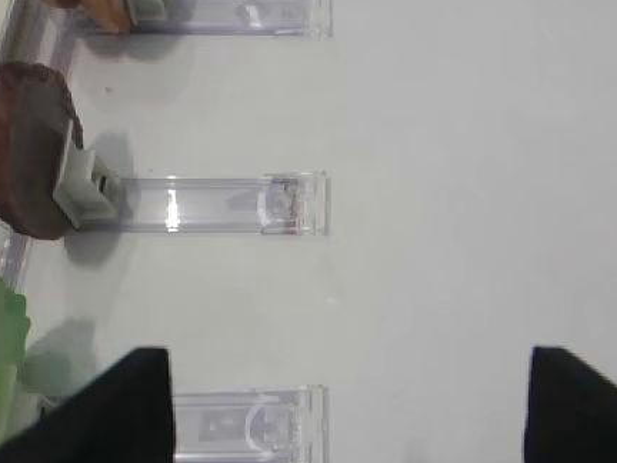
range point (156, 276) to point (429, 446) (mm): 170
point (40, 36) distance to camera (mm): 472
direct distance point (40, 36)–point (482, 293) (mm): 328
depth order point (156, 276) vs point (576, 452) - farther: point (156, 276)
